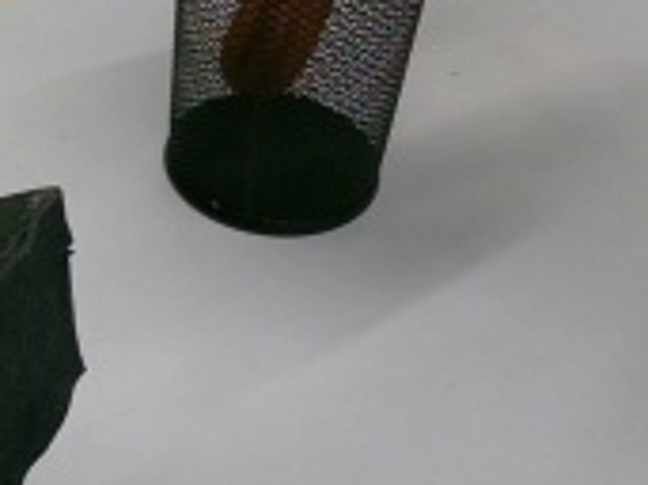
- How much farther from the camera is the surface at <589, 202> than the surface at <81, 289>?
- 0.076 metres.
- What's the distance from my viewpoint to the surface at <638, 134>?
- 0.382 metres.
- What is the depth value of the surface at <217, 183>?
- 0.287 metres.
- Identify the one closer to the camera: the surface at <123, 388> or the surface at <430, 5>.
- The surface at <123, 388>.
- Give the depth of the surface at <73, 13> relative to the camera.
- 0.387 metres.
